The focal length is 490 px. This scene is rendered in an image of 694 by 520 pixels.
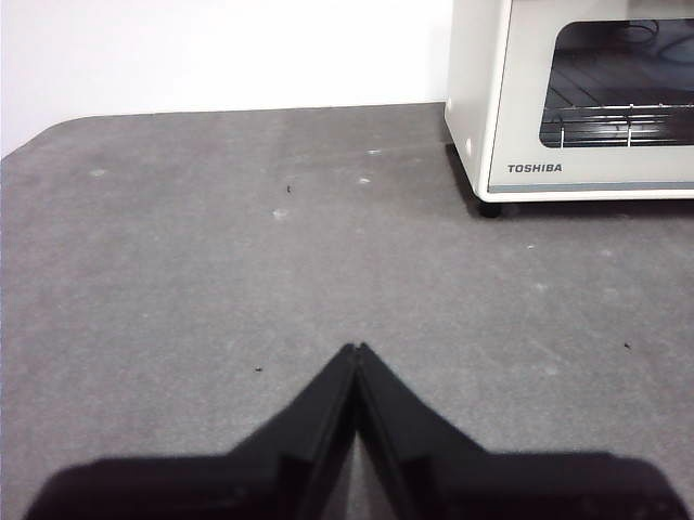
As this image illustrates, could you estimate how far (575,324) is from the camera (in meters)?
0.309

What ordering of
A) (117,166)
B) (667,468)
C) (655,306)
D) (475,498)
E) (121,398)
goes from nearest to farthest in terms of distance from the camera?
(475,498)
(667,468)
(121,398)
(655,306)
(117,166)

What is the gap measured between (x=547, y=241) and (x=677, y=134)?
0.119 meters

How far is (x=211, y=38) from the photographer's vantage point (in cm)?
64.5

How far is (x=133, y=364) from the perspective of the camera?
29.2 cm

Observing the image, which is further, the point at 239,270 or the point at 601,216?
the point at 601,216

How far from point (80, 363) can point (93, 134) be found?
439 millimetres

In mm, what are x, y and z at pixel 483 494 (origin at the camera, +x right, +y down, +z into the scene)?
(13, 24, 51)

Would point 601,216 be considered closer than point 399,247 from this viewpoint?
No

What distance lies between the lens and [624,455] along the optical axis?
231 millimetres

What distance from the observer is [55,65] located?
2.147ft

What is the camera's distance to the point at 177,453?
241mm

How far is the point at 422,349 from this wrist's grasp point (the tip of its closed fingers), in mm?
178

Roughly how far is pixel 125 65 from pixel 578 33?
57.2 cm

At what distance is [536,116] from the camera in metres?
0.360

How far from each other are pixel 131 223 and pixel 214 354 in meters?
0.198

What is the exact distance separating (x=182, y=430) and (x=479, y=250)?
0.802 feet

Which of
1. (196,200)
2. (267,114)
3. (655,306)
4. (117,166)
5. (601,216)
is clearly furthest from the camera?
(267,114)

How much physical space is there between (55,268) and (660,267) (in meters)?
0.449

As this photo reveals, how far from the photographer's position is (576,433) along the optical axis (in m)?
0.243

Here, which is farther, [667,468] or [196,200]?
[196,200]

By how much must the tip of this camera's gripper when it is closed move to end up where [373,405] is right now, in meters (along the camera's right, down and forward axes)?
(0.003, -0.002, -0.029)

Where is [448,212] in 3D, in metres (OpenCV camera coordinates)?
(0.082, -0.042, 0.433)

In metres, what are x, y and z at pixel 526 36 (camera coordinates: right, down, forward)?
(0.114, -0.149, 0.329)

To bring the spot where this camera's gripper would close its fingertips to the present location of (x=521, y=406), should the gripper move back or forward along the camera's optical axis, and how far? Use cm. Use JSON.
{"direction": "forward", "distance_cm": 13.4}

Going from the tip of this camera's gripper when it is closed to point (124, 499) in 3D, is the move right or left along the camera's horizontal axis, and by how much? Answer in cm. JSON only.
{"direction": "left", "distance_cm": 2.5}

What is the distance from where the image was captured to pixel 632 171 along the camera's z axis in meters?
0.383
